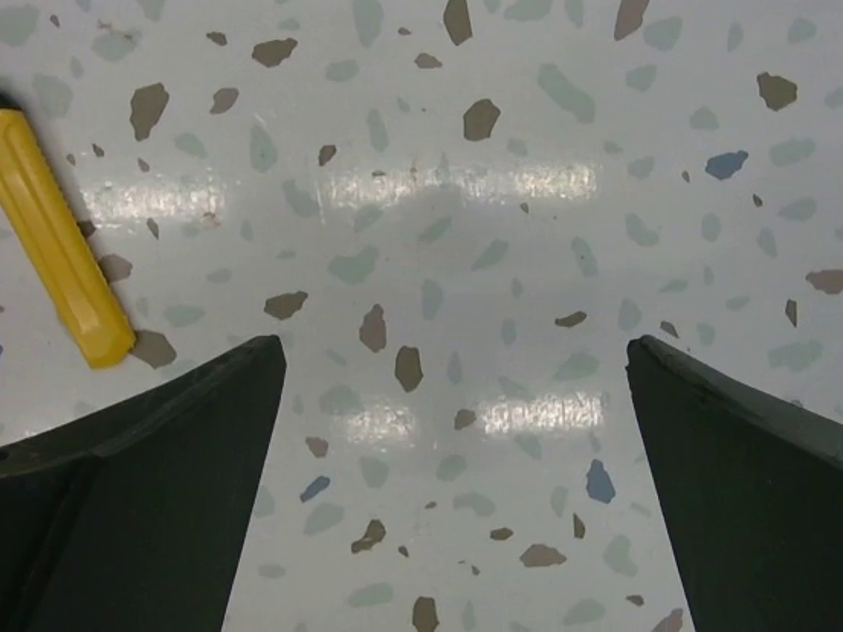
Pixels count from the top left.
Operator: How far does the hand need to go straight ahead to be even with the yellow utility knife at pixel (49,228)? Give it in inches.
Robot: approx. 3.4 inches
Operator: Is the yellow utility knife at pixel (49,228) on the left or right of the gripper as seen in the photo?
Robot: left
